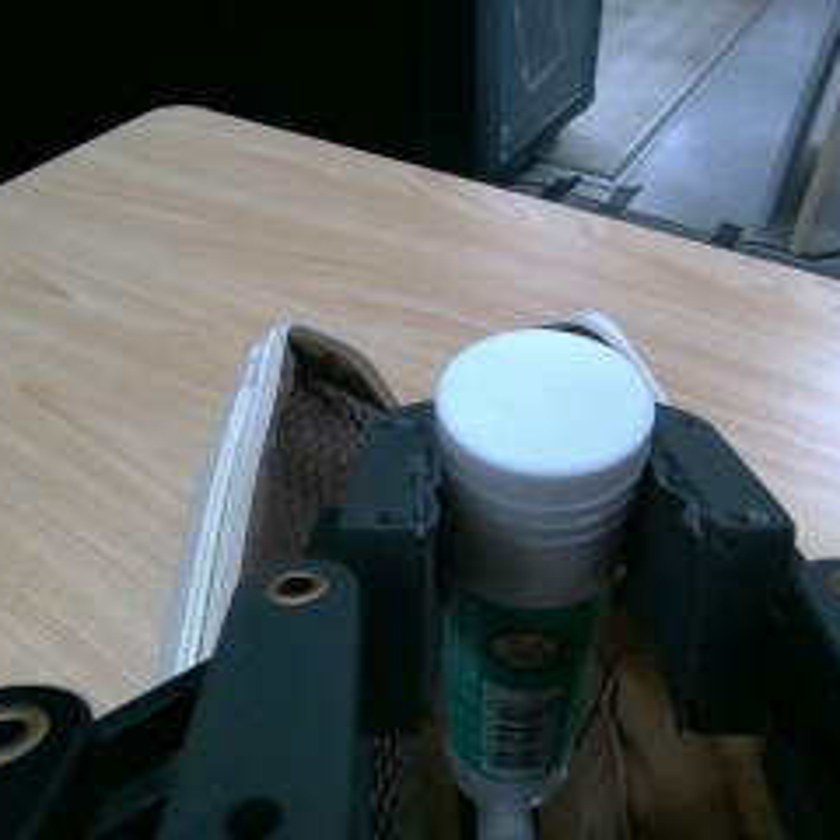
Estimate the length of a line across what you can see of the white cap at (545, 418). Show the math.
Actual span ~ 2.5 cm
Endpoints: (439, 418), (652, 418)
Apparent span = 652 - 439 = 213 px
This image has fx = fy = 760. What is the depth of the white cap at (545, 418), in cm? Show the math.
Distance = focal length * actual span / apparent span = 760 * 2.5 / 213 = 8.9 cm
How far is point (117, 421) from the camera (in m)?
0.309
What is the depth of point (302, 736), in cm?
5.2
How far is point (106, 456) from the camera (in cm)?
29.5
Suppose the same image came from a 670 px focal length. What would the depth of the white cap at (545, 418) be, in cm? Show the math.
Distance = focal length * actual span / apparent span = 670 * 2.5 / 213 = 7.9 cm
